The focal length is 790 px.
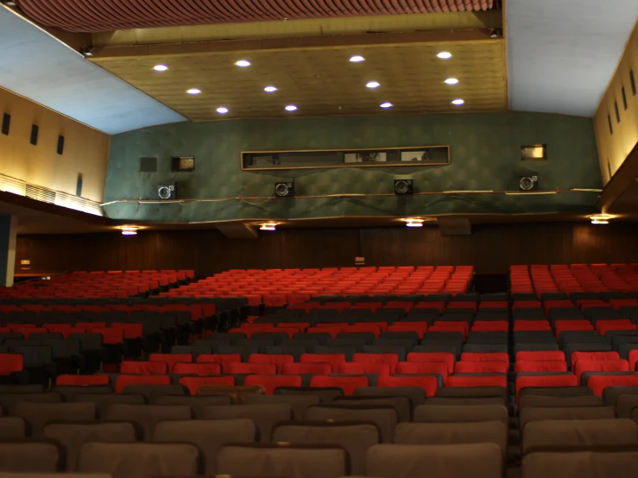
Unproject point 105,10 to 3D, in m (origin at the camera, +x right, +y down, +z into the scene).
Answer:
(-3.55, -3.80, 13.22)

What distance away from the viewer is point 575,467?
121 inches

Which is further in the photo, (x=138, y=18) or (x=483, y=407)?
(x=138, y=18)

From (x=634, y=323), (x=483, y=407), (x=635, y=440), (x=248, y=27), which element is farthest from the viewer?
(x=248, y=27)

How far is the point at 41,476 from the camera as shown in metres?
2.89

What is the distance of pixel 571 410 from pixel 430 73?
557 inches

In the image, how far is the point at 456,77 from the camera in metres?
18.4

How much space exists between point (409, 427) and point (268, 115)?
19.0m

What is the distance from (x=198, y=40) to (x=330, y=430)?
13560mm

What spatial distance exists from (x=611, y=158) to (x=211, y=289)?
1032 centimetres

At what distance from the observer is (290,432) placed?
12.8ft

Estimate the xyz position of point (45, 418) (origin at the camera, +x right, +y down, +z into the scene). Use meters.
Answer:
(-1.72, 1.13, 5.00)

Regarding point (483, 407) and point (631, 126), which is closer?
point (483, 407)

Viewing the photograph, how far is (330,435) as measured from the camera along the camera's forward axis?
153 inches

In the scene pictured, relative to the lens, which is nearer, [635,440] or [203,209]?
[635,440]

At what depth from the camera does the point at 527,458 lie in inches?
123

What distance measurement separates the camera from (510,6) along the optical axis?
12977 millimetres

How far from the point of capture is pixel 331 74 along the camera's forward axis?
18016mm

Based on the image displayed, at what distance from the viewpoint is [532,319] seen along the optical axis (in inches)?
464

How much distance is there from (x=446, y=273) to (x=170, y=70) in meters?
8.80

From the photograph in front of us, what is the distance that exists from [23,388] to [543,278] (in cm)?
1478

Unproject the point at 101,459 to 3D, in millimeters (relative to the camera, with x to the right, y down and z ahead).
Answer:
(-938, 951, 3424)

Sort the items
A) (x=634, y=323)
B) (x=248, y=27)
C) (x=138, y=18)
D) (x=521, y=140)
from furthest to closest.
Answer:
(x=521, y=140) → (x=248, y=27) → (x=138, y=18) → (x=634, y=323)
